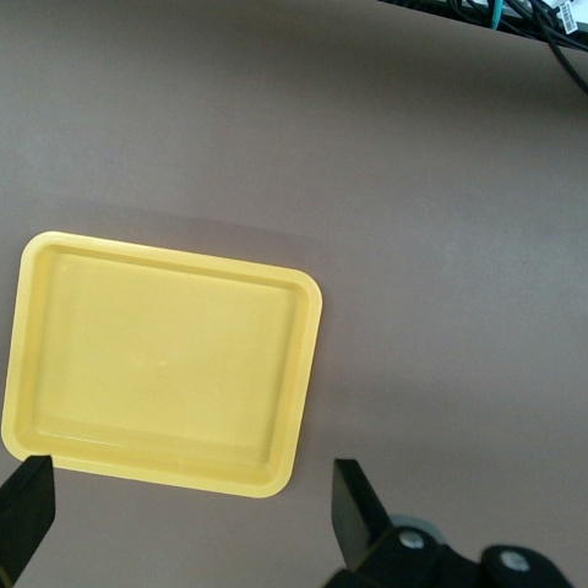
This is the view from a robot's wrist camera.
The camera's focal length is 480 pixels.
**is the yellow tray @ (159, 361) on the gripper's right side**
No

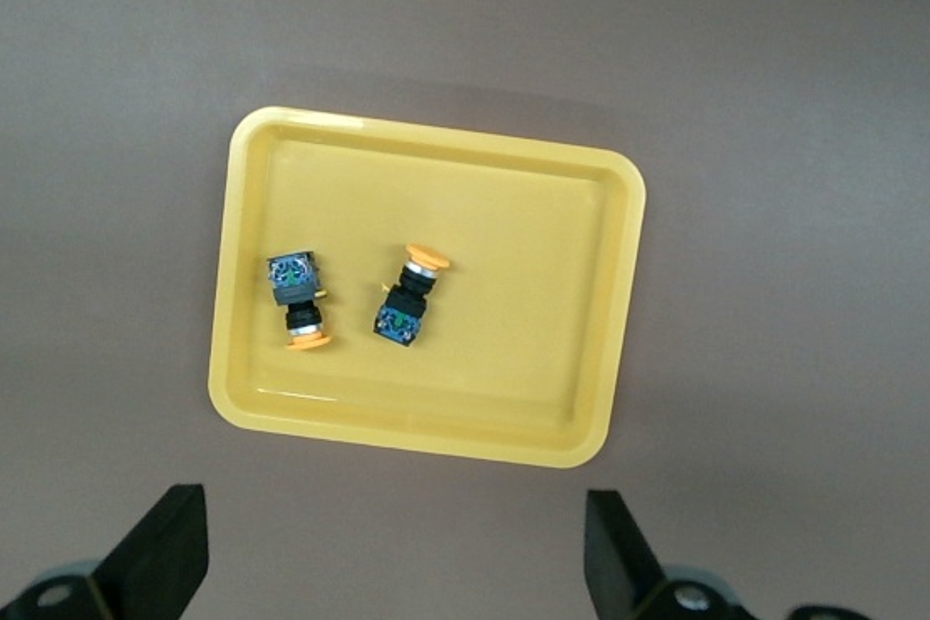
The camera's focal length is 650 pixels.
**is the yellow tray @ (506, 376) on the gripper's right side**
Yes

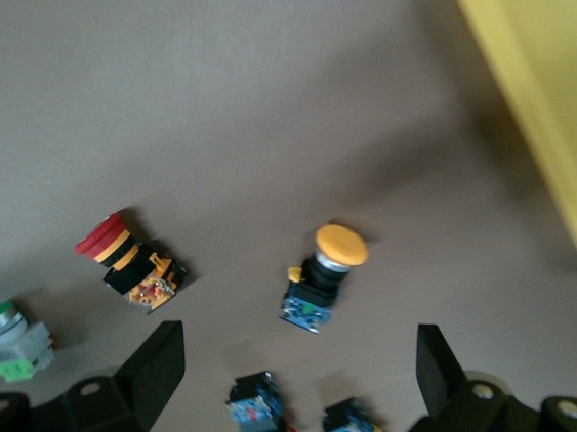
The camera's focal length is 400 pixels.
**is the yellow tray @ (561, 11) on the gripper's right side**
Yes

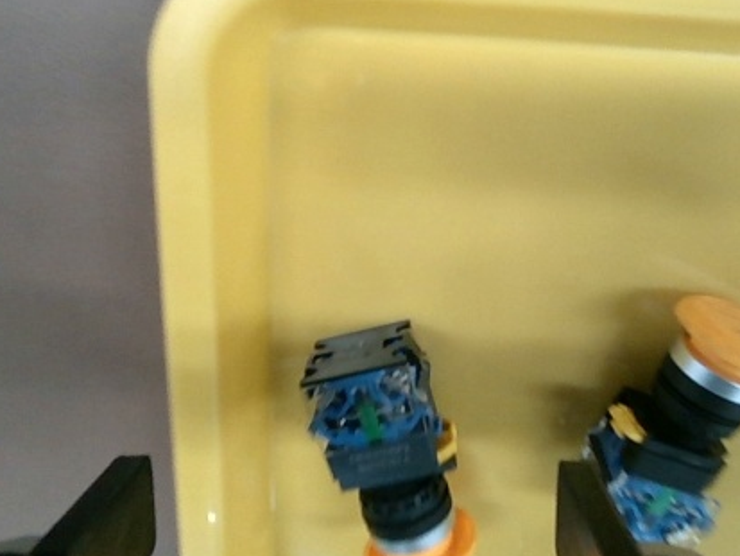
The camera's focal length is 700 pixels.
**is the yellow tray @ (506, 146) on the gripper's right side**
Yes

